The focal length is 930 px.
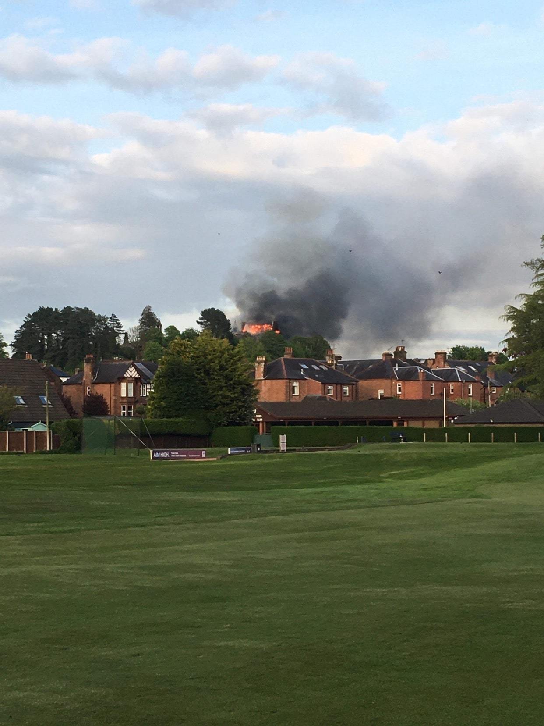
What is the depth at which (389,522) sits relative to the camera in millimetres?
23656

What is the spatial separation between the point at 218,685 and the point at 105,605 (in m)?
4.18

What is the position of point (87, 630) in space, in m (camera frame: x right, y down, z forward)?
(-2.08, 3.01, 10.41)

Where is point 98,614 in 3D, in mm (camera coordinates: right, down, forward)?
(-2123, 3083, 11336)

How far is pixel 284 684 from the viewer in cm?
823

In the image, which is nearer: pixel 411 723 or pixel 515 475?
pixel 411 723

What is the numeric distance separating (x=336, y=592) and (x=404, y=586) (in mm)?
1161

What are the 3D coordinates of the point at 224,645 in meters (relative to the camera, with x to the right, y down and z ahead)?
(-0.49, 2.94, 9.62)

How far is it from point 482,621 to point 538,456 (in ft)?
150

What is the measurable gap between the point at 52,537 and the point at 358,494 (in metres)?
18.1

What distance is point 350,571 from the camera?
15.0 metres

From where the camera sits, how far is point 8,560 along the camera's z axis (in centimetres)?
1702

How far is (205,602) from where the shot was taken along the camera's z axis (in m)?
12.1

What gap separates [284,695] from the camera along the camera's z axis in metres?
7.91

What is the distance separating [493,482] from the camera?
42469 mm

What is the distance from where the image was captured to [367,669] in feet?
28.6

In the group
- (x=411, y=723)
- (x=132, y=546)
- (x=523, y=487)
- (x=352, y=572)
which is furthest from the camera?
(x=523, y=487)

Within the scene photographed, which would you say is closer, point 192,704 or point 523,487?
point 192,704

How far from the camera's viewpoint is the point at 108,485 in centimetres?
4262

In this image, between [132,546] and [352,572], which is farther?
[132,546]

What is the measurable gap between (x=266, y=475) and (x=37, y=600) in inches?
1550

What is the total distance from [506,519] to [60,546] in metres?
11.8

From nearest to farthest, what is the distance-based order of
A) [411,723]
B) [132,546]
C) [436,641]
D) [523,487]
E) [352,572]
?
[411,723], [436,641], [352,572], [132,546], [523,487]
